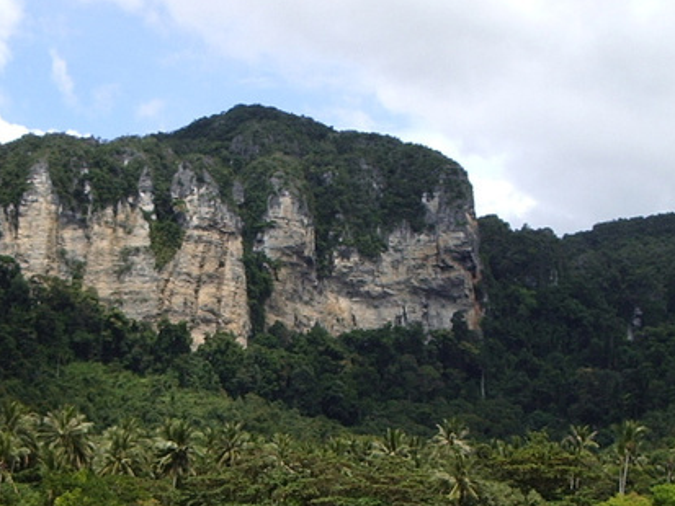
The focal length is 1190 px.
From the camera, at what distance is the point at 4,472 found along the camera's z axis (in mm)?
60871

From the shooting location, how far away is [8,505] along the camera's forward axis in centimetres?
5898

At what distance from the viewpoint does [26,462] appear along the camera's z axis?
223 feet

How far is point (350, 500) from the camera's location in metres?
62.6

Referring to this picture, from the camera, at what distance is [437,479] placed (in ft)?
226

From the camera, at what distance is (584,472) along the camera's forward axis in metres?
76.1
